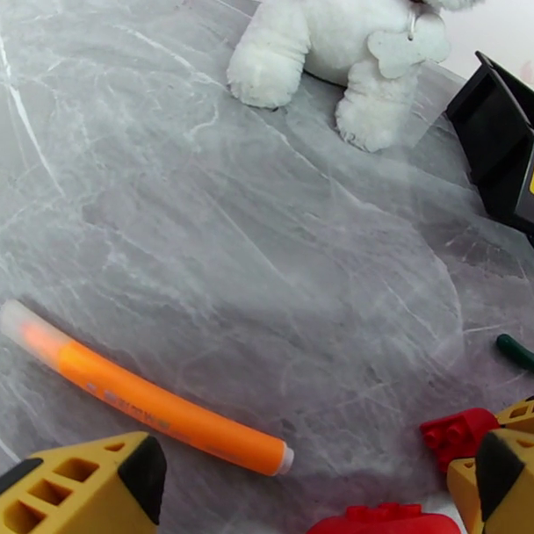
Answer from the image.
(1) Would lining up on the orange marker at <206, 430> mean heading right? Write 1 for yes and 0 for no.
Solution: 0
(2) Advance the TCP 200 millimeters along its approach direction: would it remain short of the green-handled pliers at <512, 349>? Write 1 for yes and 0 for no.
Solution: 0
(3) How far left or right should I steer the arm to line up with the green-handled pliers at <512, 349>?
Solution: 122 millimeters right
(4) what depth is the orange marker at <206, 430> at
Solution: 121 millimeters
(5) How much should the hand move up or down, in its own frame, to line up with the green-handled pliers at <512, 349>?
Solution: 56 millimeters down
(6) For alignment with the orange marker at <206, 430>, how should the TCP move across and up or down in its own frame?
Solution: 44 millimeters left, 21 millimeters down
